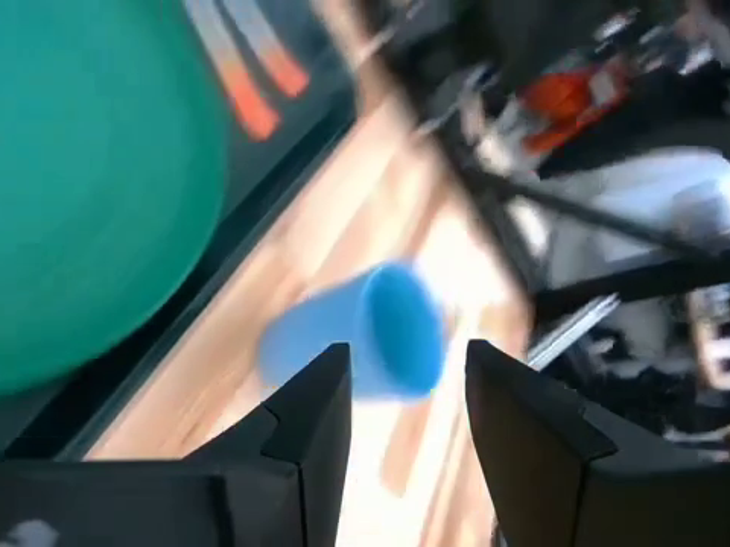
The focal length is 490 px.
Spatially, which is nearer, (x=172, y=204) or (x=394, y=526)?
(x=172, y=204)

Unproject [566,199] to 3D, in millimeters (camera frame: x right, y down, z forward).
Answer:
(245, -90, 599)

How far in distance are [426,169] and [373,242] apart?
0.16 metres

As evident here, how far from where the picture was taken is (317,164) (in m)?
0.39

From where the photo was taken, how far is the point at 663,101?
8.59 inches

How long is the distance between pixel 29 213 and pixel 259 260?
14.1 centimetres

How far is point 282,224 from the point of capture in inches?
14.49

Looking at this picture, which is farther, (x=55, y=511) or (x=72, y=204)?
(x=72, y=204)

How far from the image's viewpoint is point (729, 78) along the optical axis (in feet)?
0.66

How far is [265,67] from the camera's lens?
394 mm

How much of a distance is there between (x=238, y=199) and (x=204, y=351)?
0.11 metres

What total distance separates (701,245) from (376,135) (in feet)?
1.29

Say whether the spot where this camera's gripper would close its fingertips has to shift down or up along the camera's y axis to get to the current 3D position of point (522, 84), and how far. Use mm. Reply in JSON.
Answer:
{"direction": "up", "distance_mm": 99}

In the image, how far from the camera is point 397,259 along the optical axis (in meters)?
0.48

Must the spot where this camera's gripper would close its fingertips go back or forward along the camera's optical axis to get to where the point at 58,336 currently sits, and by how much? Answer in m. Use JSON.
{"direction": "forward", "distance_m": 0.106}

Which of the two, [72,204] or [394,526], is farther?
[394,526]

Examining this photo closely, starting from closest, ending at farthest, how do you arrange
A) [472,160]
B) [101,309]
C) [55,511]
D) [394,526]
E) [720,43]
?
[55,511] < [720,43] < [101,309] < [394,526] < [472,160]

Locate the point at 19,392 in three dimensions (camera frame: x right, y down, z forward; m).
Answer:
(-0.151, 0.052, 0.211)

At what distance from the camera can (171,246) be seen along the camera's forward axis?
266mm

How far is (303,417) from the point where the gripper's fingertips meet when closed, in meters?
0.04

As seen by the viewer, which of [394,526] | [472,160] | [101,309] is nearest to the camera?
[101,309]

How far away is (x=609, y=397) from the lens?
31.06 inches

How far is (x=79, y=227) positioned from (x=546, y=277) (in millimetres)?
617

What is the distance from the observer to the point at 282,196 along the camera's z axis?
353 mm

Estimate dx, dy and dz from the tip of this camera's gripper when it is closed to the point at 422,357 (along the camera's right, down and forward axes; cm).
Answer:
(2.5, 3.1, 19.0)

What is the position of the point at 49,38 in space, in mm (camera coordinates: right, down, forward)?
(-168, -125, 259)

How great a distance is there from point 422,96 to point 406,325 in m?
0.35
